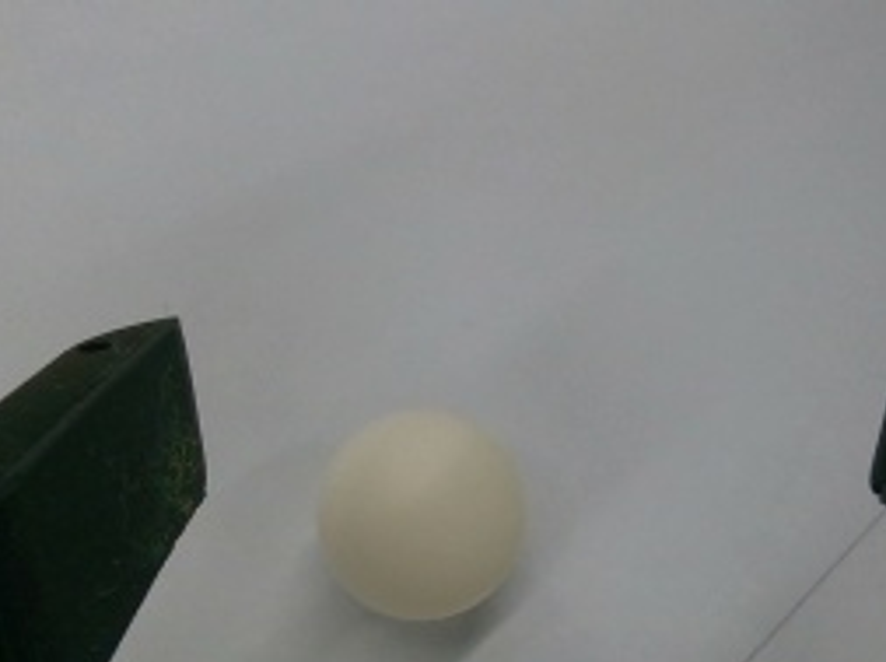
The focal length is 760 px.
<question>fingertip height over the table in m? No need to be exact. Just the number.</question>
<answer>0.07</answer>
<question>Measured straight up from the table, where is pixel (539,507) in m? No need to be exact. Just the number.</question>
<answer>0.00</answer>
